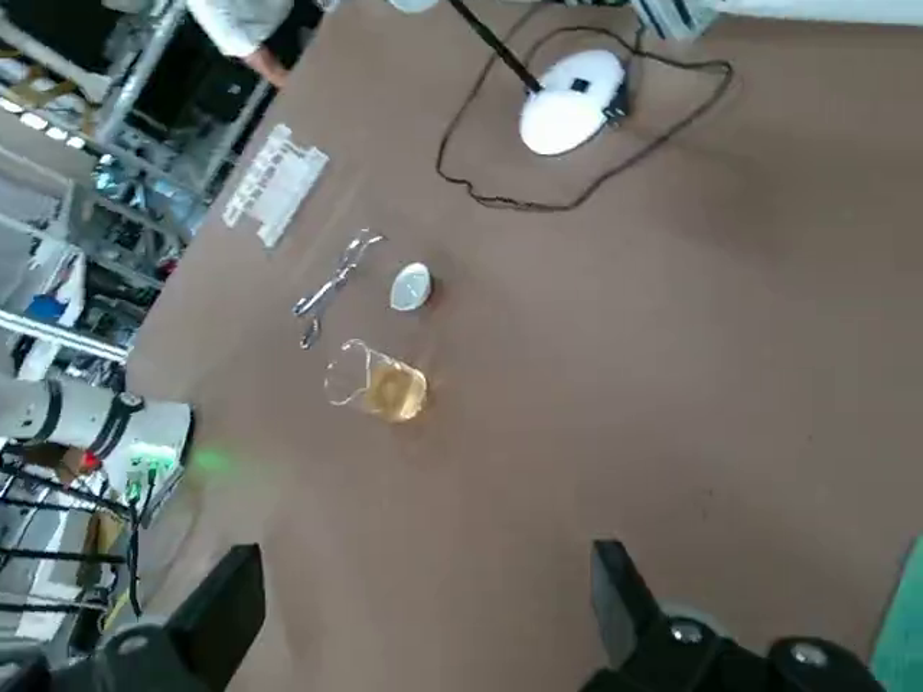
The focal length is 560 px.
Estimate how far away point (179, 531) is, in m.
0.984
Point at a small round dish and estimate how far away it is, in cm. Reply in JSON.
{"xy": [411, 287], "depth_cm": 73.5}
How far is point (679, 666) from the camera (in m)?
0.105
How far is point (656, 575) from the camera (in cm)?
42.4
